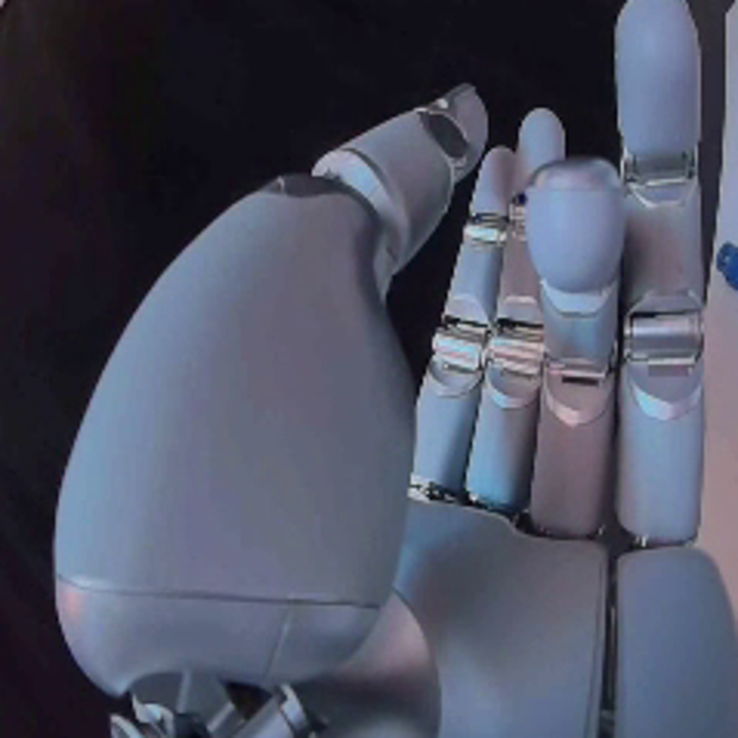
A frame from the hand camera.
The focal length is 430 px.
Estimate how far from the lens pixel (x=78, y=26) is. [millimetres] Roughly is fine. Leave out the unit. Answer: 665
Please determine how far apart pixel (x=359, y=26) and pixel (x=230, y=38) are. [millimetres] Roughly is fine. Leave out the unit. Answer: 233
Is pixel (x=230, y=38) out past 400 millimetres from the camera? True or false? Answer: True.
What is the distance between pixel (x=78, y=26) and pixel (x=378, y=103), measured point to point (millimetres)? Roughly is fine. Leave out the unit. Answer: 731
